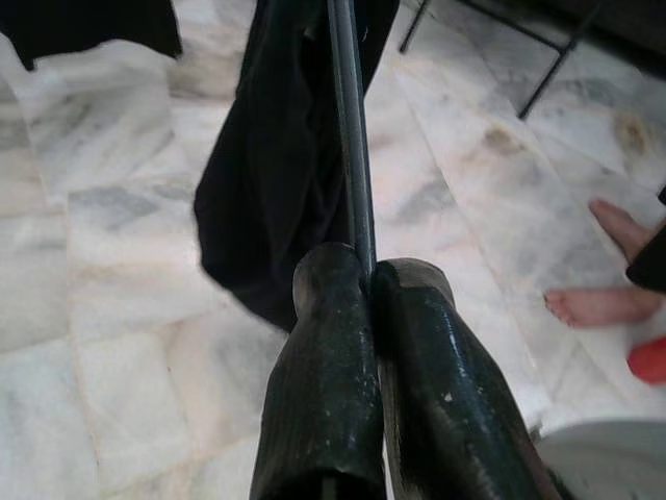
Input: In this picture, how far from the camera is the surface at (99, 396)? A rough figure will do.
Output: 74 cm.
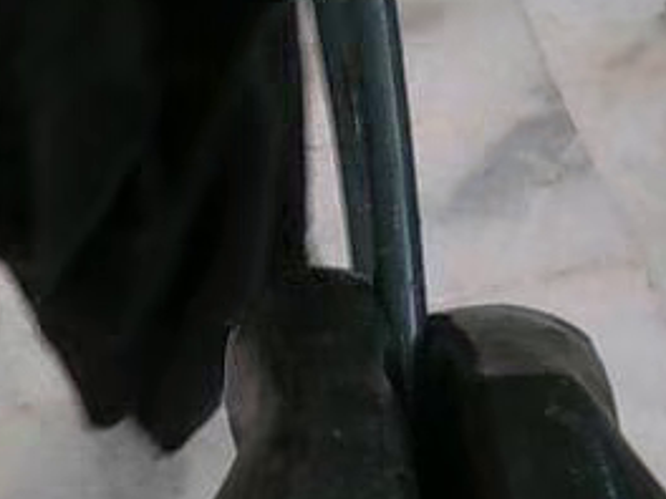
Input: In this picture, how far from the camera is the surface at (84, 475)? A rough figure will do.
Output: 81 cm.
